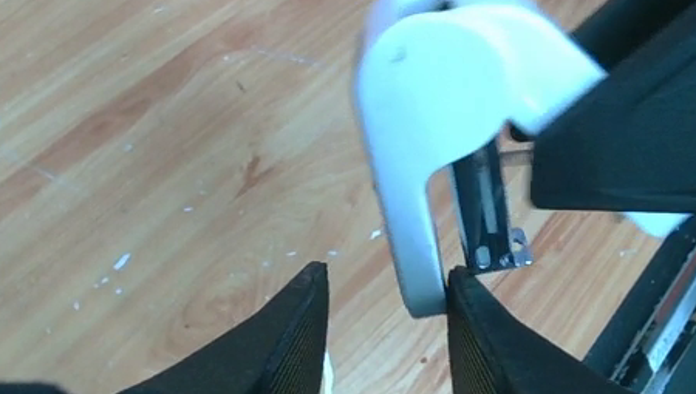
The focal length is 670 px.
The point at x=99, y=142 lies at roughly three hundred eighteen millimetres from the camera.
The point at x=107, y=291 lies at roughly three hundred four millimetres from the camera.
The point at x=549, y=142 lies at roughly one hundred seven millimetres from the camera.
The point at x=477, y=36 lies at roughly one hundred three millimetres from the camera.
